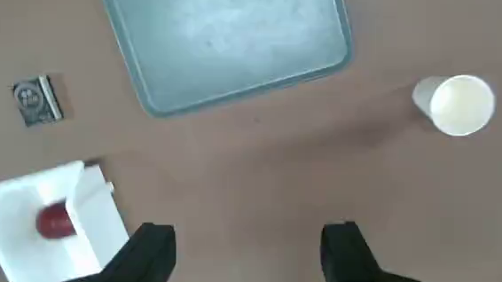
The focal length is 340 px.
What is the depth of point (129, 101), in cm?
56.9
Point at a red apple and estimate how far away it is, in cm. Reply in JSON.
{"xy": [54, 222], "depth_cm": 54.9}
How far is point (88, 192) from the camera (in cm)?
54.4
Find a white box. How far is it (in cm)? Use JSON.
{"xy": [39, 251], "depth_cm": 58.5}
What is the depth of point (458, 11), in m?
0.507
